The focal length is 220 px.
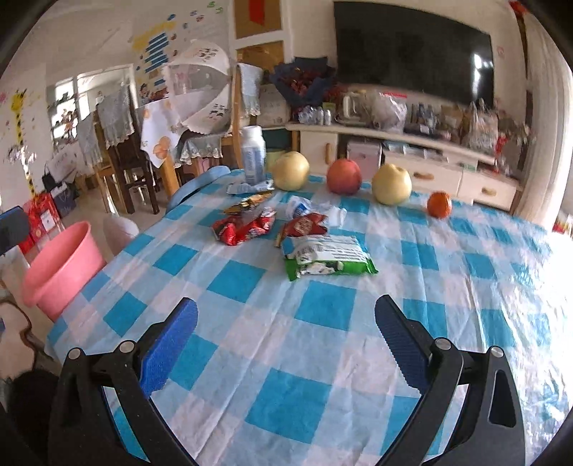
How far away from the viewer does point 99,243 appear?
1.184 meters

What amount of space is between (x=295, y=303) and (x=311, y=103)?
1427mm

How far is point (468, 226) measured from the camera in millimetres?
320

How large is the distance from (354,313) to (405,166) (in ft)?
4.252

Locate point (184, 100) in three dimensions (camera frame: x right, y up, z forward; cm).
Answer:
(-64.8, 84.9, 106.8)

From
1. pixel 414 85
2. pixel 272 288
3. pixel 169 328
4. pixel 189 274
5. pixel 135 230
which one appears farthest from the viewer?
pixel 414 85

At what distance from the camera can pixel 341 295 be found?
0.232 meters

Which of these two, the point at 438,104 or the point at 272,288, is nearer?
the point at 272,288

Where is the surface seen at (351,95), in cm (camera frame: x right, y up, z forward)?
(39.8, 89.5, 113.9)

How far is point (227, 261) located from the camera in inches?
11.27

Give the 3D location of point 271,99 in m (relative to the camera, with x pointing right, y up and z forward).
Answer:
(-0.119, 1.000, 1.380)

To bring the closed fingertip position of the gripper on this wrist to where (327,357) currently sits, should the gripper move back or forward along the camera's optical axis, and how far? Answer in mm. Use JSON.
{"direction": "forward", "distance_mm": 45}

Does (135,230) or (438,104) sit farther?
(438,104)

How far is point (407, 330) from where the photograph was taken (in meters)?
0.075

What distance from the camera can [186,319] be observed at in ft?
0.317

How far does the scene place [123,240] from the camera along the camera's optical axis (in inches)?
14.10

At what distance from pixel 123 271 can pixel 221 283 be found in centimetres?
17.9

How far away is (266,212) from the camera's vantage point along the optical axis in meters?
0.316

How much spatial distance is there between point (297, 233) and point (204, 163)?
5.546 feet

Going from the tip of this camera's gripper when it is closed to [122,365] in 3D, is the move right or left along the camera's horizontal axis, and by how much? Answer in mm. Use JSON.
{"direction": "left", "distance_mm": 58}

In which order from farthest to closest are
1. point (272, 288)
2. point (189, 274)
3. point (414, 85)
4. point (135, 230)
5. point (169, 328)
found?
point (414, 85) → point (135, 230) → point (189, 274) → point (272, 288) → point (169, 328)

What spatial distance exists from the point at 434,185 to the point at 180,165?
180.1 cm

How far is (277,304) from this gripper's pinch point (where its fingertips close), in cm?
10.5

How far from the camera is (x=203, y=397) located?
14.3 cm

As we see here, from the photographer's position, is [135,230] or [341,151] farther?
[341,151]

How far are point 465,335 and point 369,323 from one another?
11.9cm

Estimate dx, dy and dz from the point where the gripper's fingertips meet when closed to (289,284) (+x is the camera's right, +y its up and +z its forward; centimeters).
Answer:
(0.1, -1.7, 12.1)
